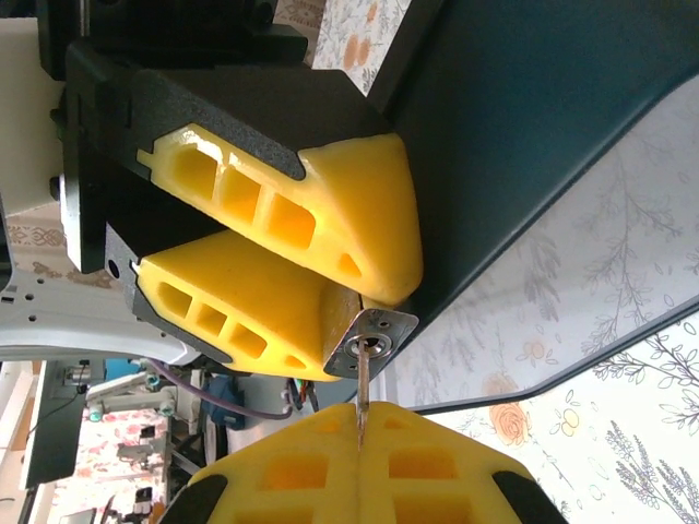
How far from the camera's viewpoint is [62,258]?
65.0 centimetres

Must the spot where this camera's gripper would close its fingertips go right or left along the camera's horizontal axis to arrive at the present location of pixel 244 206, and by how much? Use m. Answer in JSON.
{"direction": "left", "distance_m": 0.025}

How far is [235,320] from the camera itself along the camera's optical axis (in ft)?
0.381

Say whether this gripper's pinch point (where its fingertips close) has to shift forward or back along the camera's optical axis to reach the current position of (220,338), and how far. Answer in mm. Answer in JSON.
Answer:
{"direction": "forward", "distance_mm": 27}

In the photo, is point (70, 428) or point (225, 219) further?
point (70, 428)

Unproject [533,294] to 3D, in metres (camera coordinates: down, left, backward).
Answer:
(0.018, -0.099, -0.232)

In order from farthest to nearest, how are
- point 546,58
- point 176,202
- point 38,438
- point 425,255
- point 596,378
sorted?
point 38,438
point 596,378
point 176,202
point 425,255
point 546,58

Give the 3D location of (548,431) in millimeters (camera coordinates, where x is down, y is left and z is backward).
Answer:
(87, -100, -217)

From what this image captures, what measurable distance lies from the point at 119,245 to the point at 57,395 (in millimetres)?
1067

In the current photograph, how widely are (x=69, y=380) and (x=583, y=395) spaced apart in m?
1.097

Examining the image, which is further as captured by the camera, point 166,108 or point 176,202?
point 176,202

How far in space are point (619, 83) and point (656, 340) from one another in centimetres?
15.0

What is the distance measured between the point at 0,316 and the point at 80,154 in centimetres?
33.4

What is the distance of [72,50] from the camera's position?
89mm

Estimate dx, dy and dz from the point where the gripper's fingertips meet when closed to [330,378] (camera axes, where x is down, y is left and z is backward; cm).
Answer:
(-0.4, 0.7, -2.2)

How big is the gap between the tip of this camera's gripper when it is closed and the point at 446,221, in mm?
49

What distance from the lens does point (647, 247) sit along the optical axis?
179 mm

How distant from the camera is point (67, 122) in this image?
10.0 centimetres

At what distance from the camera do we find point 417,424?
78mm

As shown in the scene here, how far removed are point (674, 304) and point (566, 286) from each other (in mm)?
50

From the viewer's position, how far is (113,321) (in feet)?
1.318

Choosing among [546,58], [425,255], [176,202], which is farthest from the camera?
[176,202]

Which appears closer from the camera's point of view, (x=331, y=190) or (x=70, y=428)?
(x=331, y=190)

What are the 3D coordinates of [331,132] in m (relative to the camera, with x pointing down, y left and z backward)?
(-0.028, 0.005, -0.092)

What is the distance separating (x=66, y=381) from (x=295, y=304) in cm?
108.6

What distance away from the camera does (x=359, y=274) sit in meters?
0.094

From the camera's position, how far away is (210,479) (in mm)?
62
